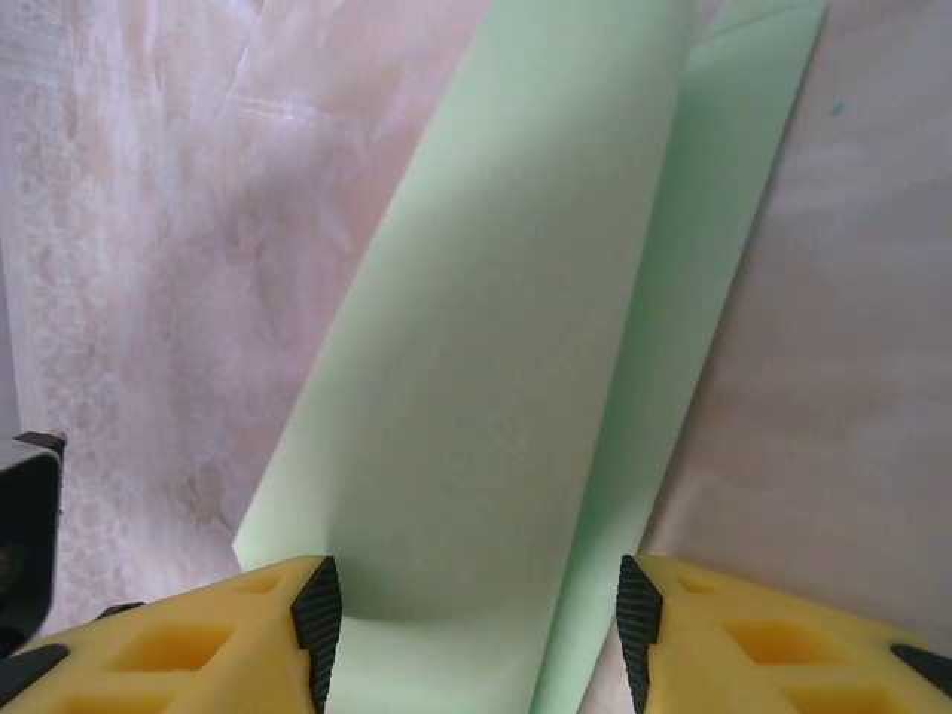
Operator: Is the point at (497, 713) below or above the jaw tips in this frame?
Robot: below
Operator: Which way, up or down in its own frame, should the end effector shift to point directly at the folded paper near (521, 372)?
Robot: up
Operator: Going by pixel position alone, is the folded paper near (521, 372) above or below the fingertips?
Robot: above
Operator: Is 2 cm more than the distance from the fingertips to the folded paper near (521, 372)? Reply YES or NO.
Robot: NO
